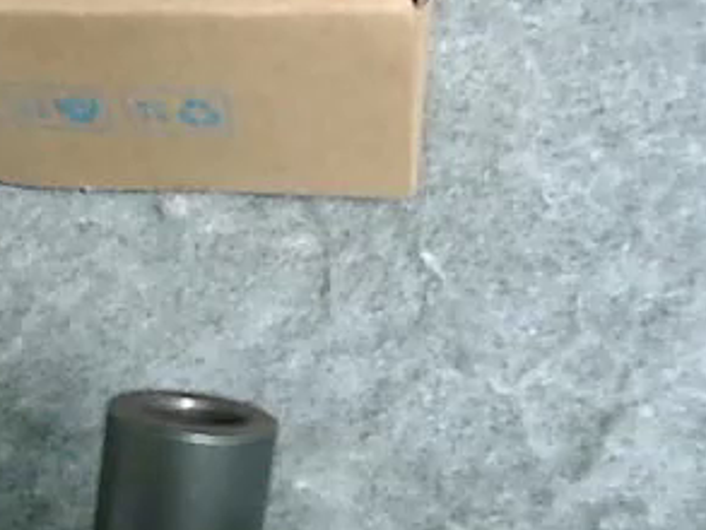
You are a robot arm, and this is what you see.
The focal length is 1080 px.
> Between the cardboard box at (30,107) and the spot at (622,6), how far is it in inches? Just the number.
4.7
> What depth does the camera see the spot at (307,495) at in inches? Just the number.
7.2
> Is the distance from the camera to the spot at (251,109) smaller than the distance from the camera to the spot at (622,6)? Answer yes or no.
Yes
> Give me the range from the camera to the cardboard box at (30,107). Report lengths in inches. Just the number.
7.7
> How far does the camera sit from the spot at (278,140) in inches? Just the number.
7.8
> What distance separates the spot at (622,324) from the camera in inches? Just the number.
7.7
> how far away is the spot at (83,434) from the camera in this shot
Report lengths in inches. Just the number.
7.5
